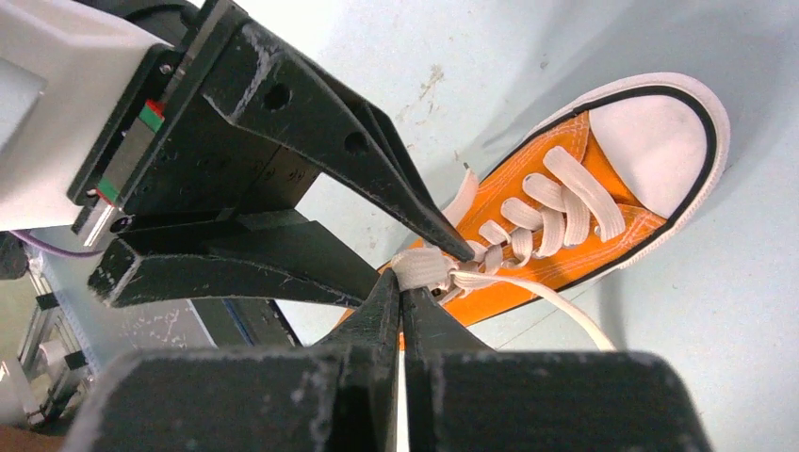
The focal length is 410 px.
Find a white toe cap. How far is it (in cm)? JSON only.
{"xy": [647, 129], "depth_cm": 18.1}
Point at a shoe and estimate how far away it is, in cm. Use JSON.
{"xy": [606, 179], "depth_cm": 19.0}
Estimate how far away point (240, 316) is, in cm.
44.0
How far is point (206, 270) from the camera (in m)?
0.126
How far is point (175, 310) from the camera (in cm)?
50.9
